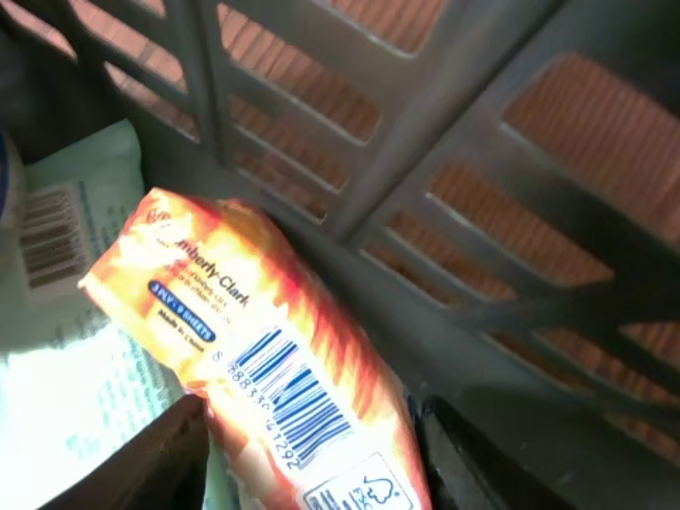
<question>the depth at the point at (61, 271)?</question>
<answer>104 mm</answer>
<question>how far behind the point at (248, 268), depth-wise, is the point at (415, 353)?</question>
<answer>54 mm</answer>
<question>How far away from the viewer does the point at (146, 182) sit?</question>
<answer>122 mm</answer>
